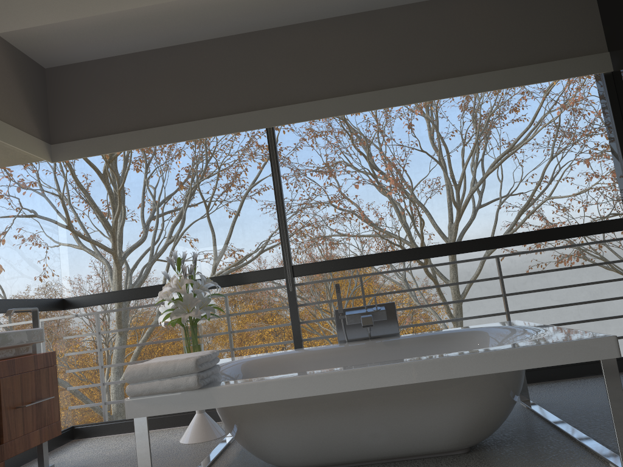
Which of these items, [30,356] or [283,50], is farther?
[283,50]

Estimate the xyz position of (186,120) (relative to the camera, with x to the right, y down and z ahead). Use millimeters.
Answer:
(-1002, -861, 4323)

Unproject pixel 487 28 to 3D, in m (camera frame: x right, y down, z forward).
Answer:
(1.37, -1.55, 4.18)

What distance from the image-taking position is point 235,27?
4.27m

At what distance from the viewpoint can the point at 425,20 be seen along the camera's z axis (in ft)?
13.9

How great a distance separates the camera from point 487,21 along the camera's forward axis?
419 centimetres

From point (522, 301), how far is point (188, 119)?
3781mm

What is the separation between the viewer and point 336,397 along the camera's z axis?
233 centimetres

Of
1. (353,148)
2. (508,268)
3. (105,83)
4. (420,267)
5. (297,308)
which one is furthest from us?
(420,267)

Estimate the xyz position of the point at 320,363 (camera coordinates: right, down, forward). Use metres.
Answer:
(0.06, 0.82, 3.24)

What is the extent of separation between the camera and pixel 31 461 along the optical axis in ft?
11.8

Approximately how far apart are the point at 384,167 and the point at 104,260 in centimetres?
1381

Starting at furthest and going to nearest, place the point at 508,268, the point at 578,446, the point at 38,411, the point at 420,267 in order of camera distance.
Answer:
the point at 420,267 > the point at 508,268 > the point at 38,411 > the point at 578,446

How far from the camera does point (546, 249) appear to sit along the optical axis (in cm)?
726

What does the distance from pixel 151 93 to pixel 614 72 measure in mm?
3577

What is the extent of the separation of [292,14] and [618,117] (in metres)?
2.58

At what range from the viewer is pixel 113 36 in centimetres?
415

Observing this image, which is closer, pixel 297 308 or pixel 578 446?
pixel 578 446

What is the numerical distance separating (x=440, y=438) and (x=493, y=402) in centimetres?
29

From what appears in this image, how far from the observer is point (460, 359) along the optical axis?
2095 mm

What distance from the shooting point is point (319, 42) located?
4300 millimetres

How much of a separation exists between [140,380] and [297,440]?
740 millimetres

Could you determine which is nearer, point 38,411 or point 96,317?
point 38,411
